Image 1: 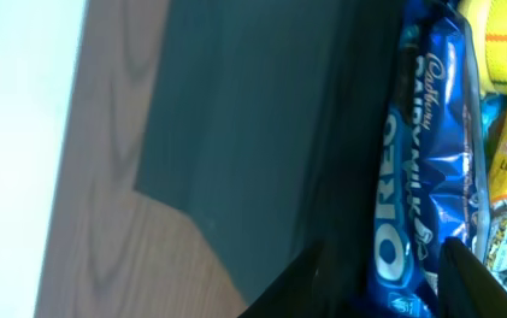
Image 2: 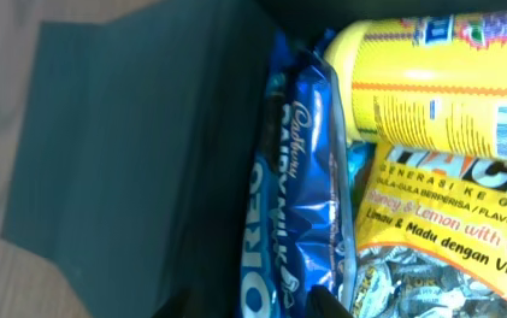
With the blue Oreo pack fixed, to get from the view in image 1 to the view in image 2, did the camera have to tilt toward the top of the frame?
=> Yes
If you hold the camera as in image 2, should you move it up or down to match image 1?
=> Down
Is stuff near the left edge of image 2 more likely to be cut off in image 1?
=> No
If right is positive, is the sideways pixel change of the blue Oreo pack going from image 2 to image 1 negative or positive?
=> Positive
